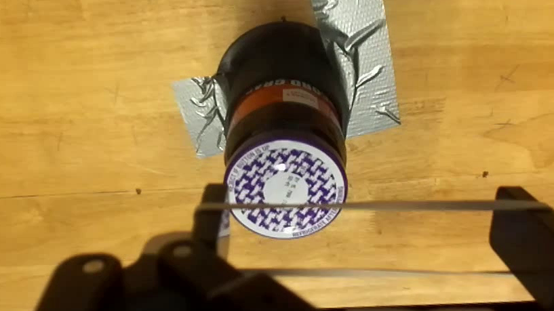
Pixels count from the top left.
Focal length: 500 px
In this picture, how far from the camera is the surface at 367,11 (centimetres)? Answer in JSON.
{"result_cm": 34.3}
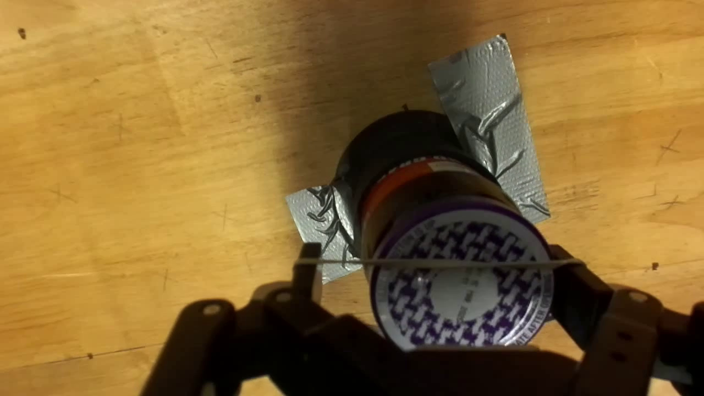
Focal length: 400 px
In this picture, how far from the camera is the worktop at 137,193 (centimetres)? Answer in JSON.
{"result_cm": 27.2}
